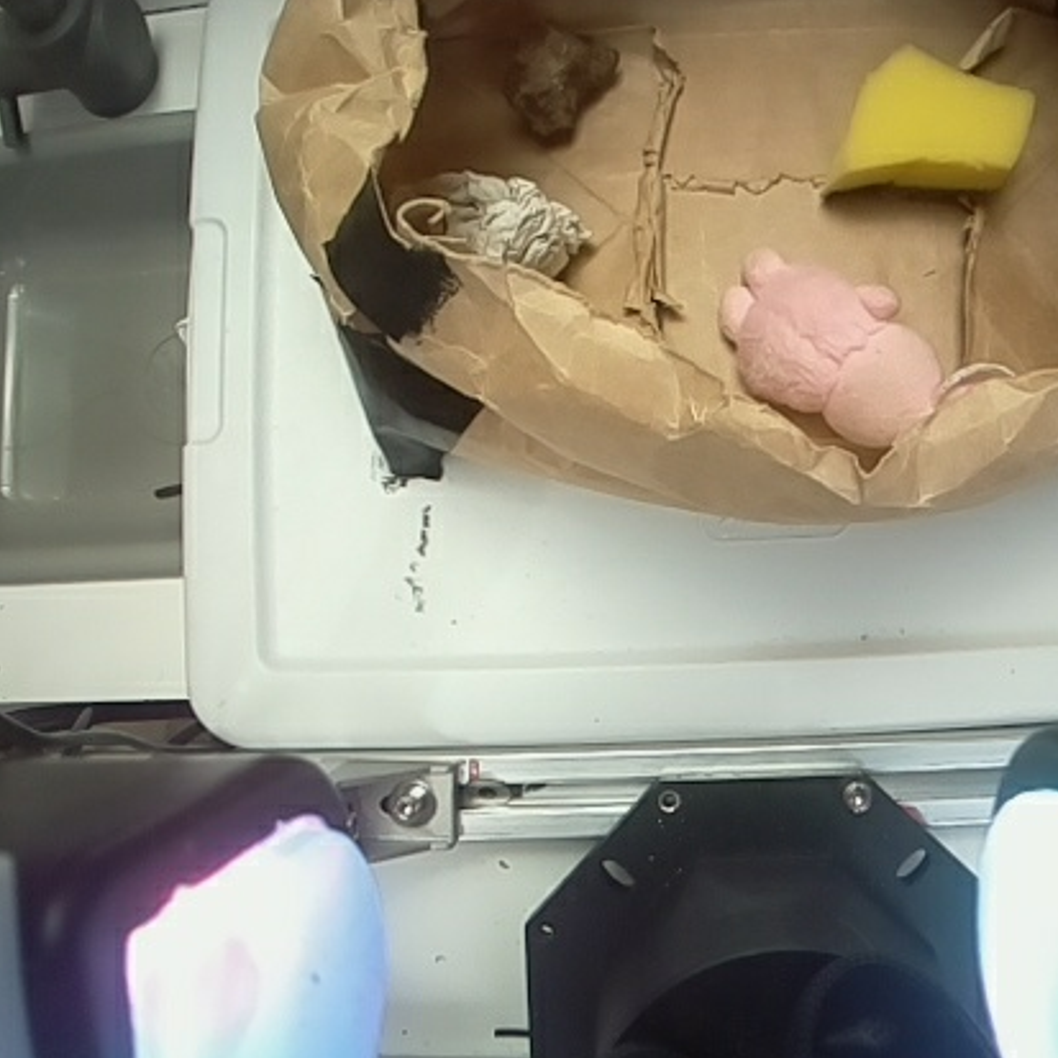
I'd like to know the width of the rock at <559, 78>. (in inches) Around 1.2 inches.
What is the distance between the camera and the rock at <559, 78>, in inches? Around 10.7 inches.
